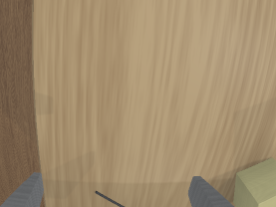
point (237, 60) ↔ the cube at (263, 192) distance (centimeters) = 14.6
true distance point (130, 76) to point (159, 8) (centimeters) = 6.1
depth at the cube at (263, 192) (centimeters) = 21.6
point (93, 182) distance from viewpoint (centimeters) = 22.7
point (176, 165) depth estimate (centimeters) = 23.5
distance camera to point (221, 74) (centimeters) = 20.3
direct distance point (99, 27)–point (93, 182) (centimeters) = 15.5
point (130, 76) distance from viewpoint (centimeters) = 19.0
